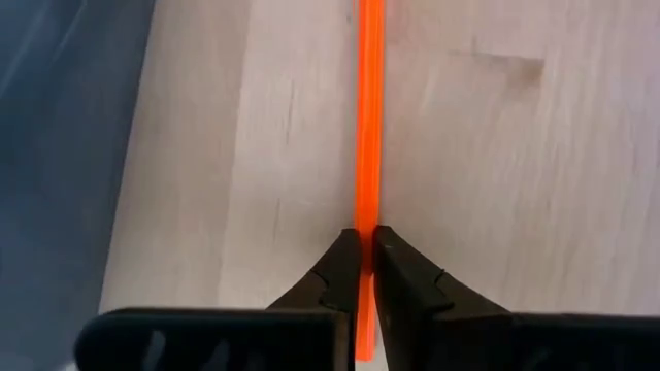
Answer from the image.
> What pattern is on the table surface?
Wood grain
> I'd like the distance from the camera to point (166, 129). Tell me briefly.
Roughly 4.4 in.
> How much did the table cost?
Can't tell from the photo
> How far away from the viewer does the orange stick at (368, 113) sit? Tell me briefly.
Looks like 3.9 in.
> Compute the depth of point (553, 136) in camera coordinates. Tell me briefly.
Approximately 3.8 in.
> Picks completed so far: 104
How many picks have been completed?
104 picks
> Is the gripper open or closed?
The gripper is closed on something.
